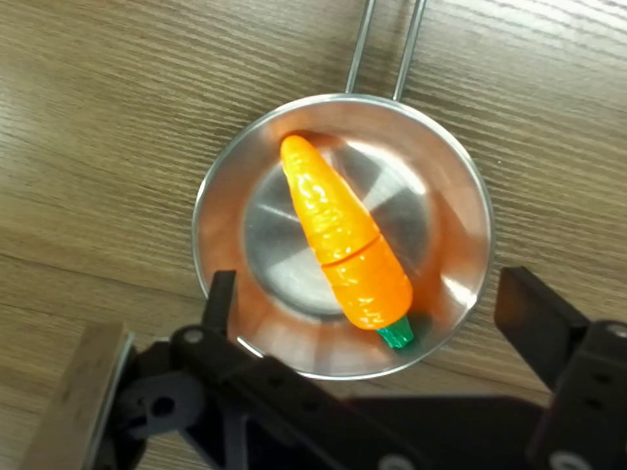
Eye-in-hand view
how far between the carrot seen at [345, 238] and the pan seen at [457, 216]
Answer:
About 0.056 m
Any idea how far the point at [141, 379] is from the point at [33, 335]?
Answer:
About 0.211 m
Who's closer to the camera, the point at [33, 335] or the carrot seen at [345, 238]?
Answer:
The carrot seen at [345, 238]
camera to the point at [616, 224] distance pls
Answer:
About 0.248 m
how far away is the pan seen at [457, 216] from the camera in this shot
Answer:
About 0.229 m
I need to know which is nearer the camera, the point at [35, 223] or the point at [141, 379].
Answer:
The point at [141, 379]
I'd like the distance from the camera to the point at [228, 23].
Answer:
About 0.219 m
